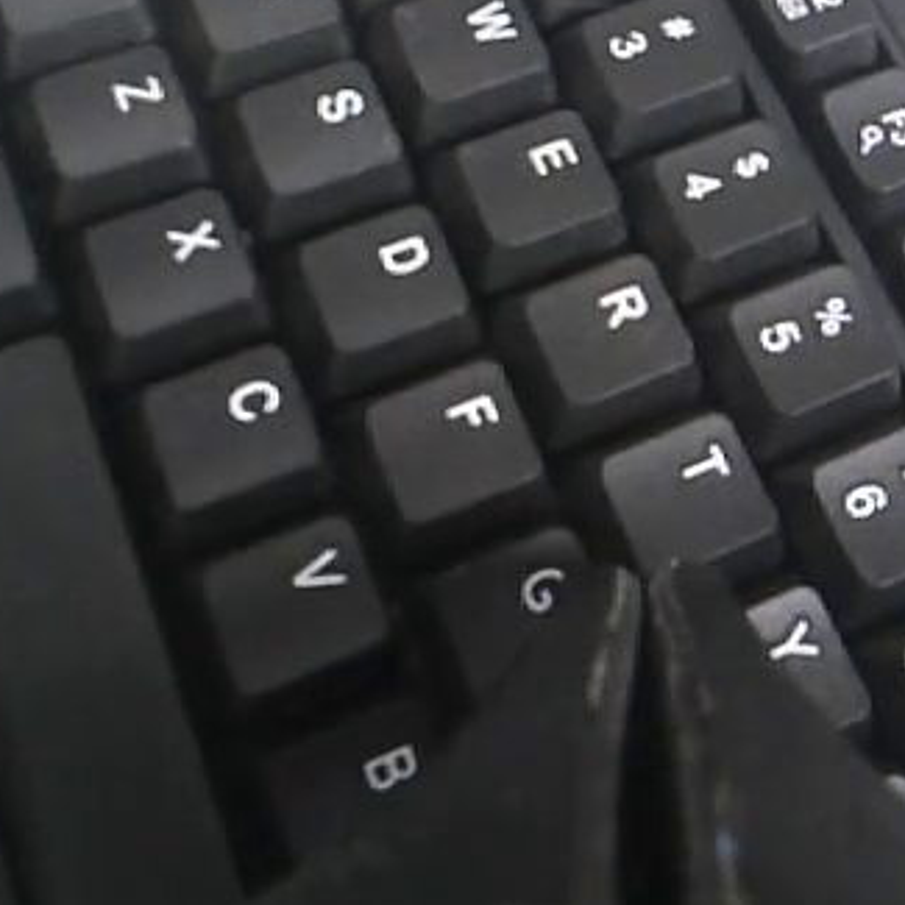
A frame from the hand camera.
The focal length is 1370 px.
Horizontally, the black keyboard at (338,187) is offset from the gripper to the left.
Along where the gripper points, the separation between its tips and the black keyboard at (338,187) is 4.0 cm.
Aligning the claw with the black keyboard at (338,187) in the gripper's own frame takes 3.1 cm to the left and 4.0 cm up.
